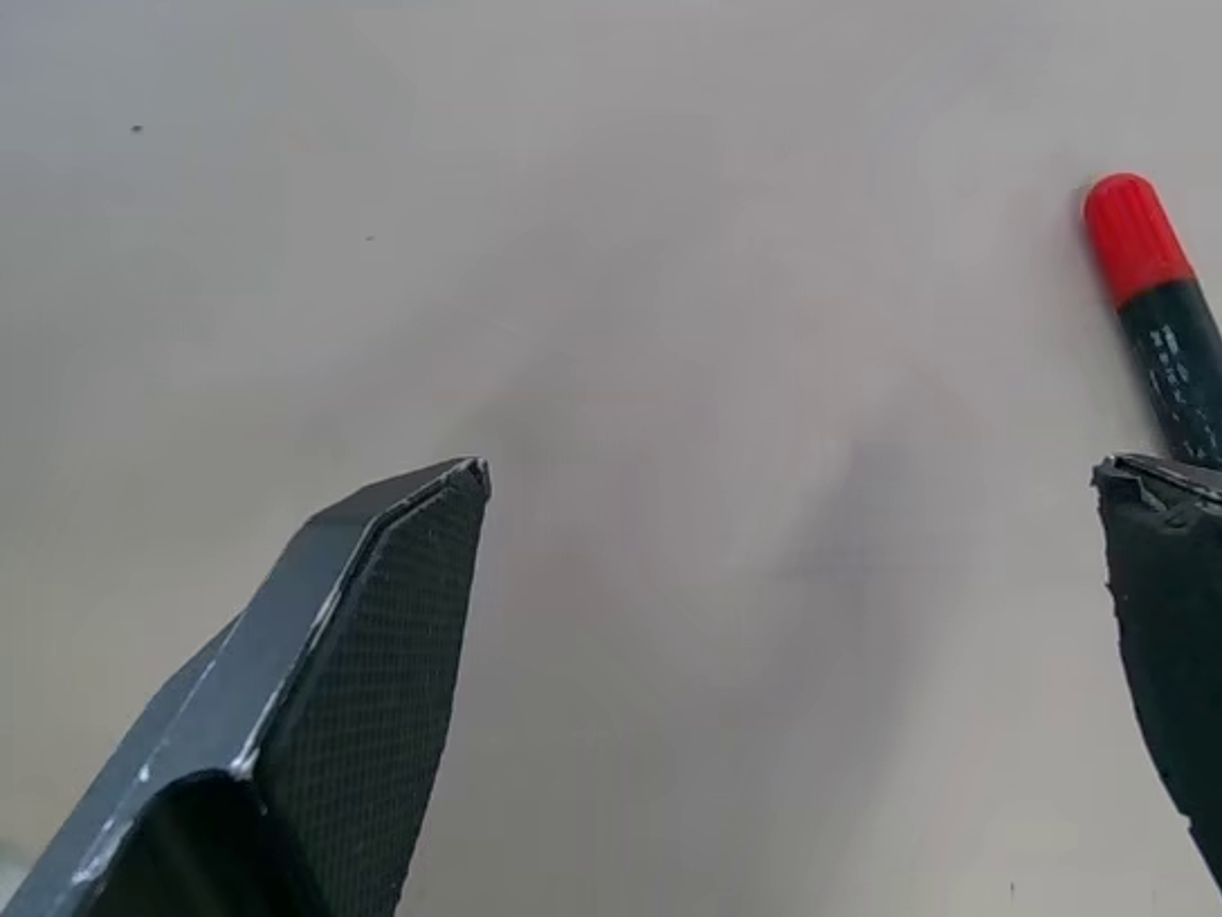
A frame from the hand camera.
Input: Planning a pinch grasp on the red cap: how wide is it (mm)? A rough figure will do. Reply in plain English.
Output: The red cap: about 17 millimetres.
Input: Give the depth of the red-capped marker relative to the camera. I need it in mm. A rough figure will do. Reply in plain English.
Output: Roughly 183 millimetres from the viewpoint.
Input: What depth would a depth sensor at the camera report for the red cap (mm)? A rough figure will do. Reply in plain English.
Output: About 194 millimetres from the camera.
